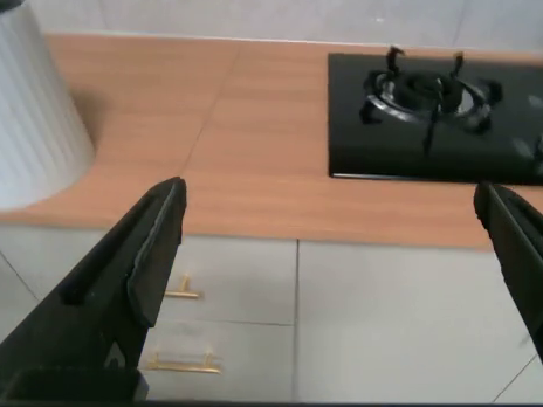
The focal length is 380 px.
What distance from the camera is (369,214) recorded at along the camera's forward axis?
0.44 metres

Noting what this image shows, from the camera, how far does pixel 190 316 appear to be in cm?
63.1

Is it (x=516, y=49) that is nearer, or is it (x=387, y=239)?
(x=387, y=239)

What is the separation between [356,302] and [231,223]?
0.766ft

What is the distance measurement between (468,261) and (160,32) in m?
0.77

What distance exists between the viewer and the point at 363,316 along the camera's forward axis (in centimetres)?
57.9

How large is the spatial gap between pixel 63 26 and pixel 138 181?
0.60 meters

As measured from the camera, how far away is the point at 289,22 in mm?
797

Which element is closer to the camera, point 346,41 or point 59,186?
point 59,186

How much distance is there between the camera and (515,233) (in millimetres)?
97

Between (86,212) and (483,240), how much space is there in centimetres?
45.9

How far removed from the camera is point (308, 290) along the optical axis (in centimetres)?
53.2

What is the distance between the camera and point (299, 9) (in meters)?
0.78

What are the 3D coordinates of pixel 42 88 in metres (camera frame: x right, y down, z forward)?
(-0.269, -0.136, 0.471)

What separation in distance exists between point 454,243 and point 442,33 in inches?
22.02

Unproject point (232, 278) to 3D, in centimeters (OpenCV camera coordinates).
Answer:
(-5.3, 10.2, 52.5)

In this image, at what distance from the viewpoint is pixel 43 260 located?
53.3 cm

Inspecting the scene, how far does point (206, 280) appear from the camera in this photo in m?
0.53

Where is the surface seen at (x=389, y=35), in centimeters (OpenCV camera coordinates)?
(24.8, -35.6, 78.4)

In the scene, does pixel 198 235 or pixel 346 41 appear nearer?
pixel 198 235

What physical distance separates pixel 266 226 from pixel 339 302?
197mm
